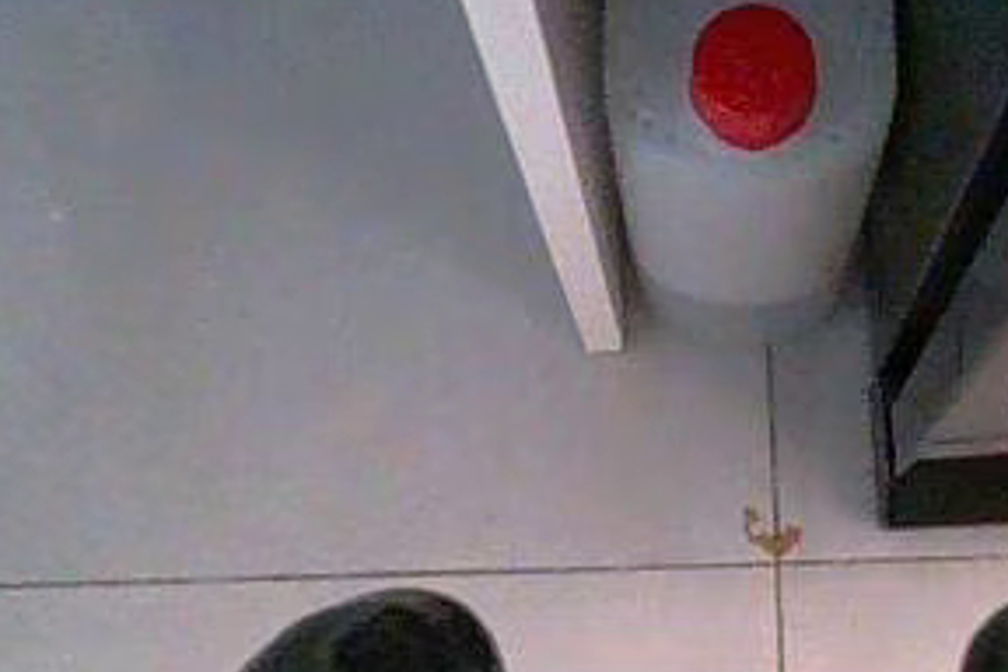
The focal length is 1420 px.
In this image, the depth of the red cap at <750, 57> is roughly 0.472 metres.
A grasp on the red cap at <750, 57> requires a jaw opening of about 0.042 metres.
